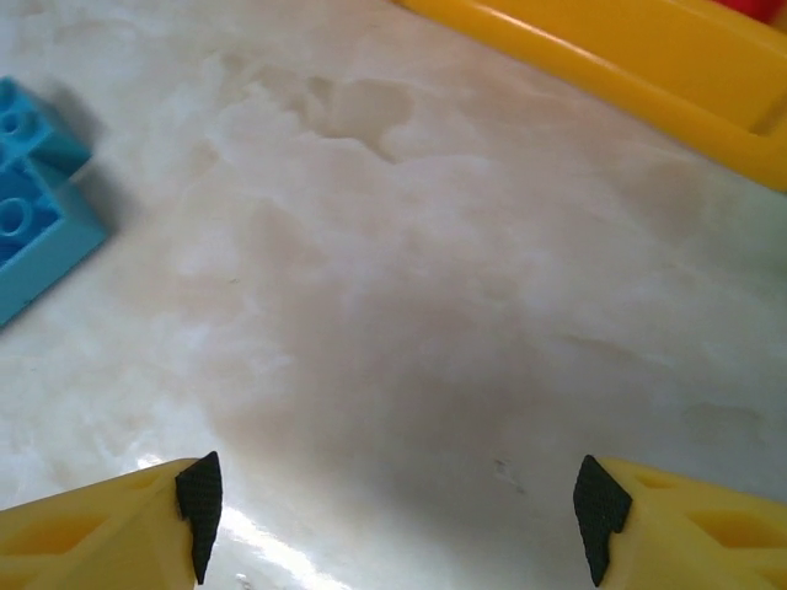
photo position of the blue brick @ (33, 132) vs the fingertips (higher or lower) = higher
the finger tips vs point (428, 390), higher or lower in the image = lower
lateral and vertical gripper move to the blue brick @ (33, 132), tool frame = 12.3 cm left, 5.3 cm up
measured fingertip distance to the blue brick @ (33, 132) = 17.0 cm
